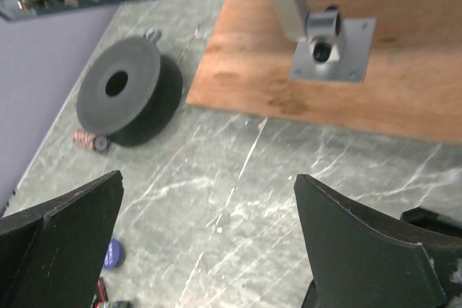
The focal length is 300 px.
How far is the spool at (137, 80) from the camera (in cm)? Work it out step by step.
Physical size ≈ 17.5 cm
Edge pixels: (106, 135), (157, 47)
Size in pixels = √((157 - 106)² + (135 - 47)²) = 102 px
Depth = focal length · physical size / size in pixels = 300 · 17.5 / 102 = 51.5 cm
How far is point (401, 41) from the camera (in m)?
0.38
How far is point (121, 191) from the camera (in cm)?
15.5
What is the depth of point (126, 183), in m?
0.53
